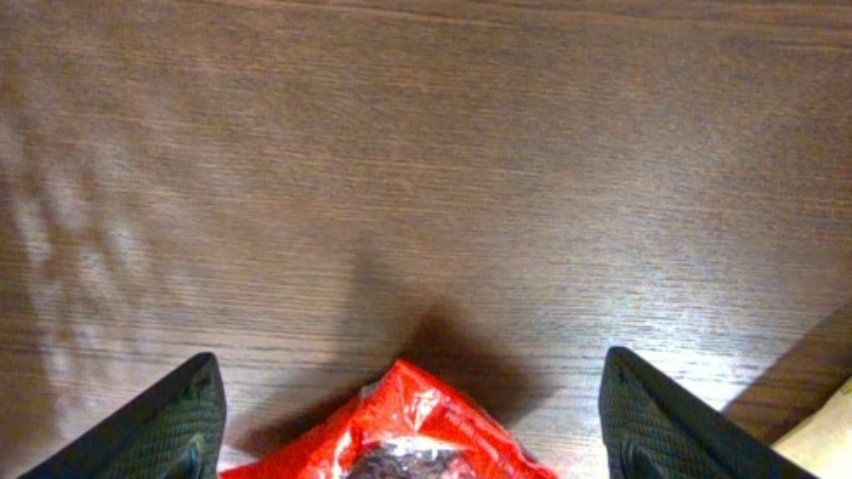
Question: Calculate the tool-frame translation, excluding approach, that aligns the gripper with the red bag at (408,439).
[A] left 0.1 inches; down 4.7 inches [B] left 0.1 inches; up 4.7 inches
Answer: A

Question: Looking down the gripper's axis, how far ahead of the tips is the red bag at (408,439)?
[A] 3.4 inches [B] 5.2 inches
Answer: A

